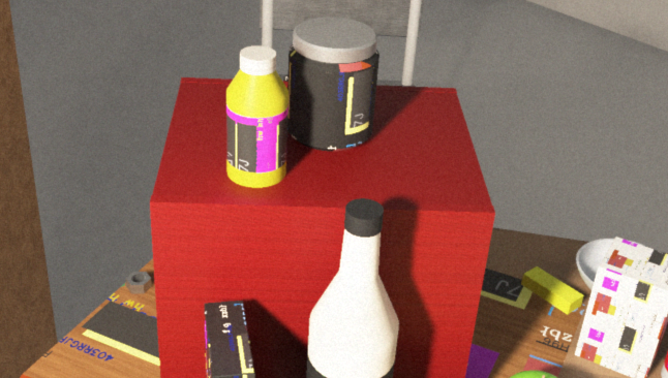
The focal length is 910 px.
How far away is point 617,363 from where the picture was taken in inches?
39.60

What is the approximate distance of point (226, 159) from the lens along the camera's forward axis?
32.88 inches

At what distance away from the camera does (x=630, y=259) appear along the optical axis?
0.978m

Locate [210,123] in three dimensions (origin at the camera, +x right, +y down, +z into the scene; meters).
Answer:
(-0.120, -0.064, 0.891)

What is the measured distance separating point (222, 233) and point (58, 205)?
2041mm

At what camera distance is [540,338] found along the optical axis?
105.2 cm

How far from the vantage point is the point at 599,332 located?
1.000 meters

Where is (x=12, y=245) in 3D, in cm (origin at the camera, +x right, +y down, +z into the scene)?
(-46.0, 8.1, 131.3)

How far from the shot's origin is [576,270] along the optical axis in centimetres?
116.8

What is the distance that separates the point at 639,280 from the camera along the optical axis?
37.33 inches

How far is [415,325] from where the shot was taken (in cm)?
85.2

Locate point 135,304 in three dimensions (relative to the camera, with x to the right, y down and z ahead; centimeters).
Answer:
(-23.0, 13.4, 106.3)

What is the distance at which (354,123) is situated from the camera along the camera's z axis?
0.842 meters
